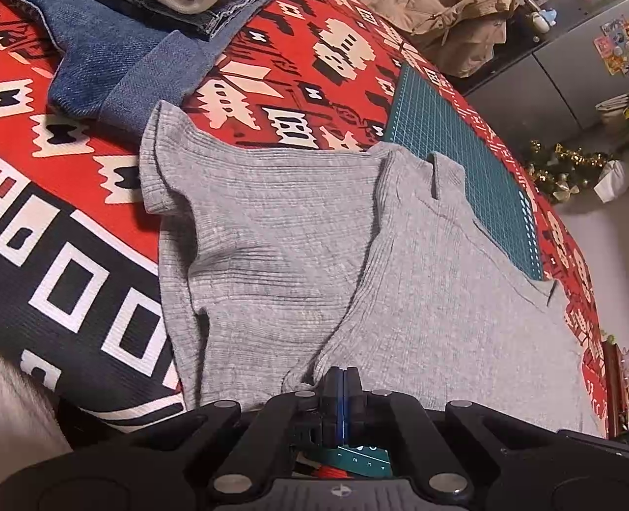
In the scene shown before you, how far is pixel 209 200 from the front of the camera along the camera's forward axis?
143 mm

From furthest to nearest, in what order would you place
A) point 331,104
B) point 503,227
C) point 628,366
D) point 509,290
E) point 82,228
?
point 628,366 → point 503,227 → point 509,290 → point 331,104 → point 82,228

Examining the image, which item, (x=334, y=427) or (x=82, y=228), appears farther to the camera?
(x=82, y=228)

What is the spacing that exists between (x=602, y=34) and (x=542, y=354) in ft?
5.254

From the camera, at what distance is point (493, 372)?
0.793 ft

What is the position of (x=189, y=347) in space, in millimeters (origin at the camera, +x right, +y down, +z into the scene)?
(-49, 35, 134)

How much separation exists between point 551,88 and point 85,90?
179.5cm

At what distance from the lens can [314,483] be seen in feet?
0.188

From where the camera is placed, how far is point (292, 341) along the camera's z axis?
6.15 inches

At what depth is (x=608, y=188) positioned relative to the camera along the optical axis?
1126 mm

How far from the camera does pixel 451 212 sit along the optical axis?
273 mm

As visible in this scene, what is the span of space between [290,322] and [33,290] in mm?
109

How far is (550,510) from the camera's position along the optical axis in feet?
0.133

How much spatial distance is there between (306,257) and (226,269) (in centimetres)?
4.8

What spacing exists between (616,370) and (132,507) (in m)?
0.965

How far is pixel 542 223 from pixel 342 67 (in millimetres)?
413

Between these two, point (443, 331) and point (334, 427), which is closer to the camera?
point (334, 427)

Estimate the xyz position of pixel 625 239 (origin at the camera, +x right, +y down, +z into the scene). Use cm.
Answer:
(120.2, -10.0, 104.2)

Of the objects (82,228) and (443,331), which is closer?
(82,228)

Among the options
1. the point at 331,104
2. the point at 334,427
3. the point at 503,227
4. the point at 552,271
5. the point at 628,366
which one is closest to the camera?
the point at 334,427

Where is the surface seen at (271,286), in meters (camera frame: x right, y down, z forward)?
(-0.019, 0.013, 0.159)

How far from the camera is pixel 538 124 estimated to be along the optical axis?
57.24 inches

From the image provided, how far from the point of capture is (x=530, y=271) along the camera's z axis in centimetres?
38.6
